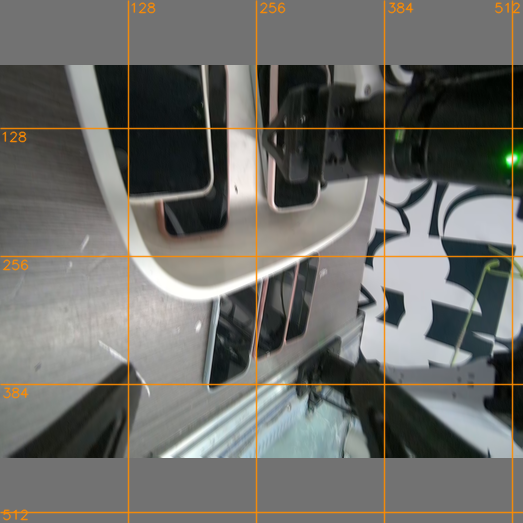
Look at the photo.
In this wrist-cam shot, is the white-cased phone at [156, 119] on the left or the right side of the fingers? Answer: Easy: left.
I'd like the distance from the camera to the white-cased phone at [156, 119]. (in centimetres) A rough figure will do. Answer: Close to 15 cm.
